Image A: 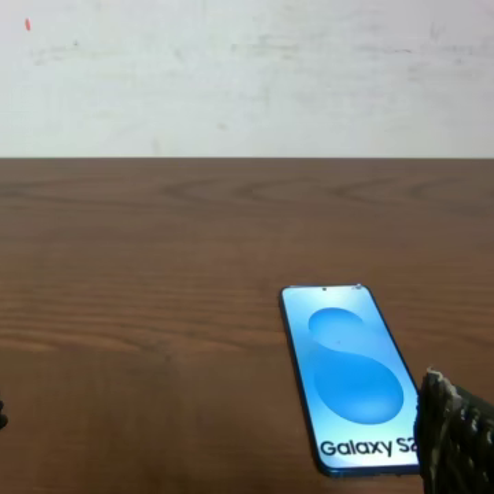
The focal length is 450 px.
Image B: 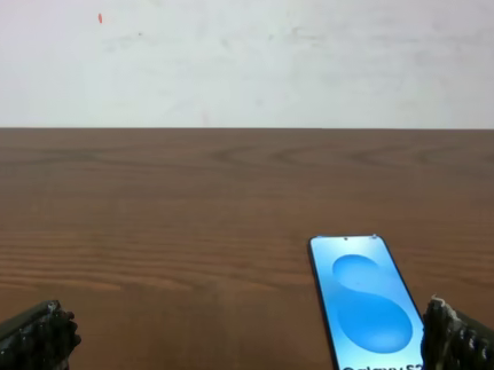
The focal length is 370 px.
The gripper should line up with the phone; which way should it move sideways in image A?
Right.

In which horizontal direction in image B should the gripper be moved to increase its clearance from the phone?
Left.

